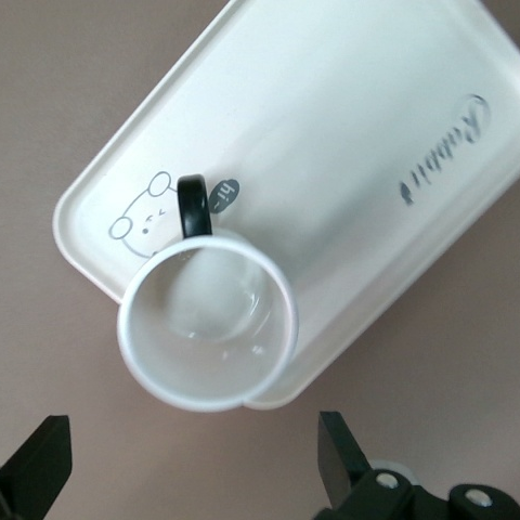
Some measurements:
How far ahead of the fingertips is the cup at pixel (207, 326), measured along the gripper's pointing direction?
5.9 inches

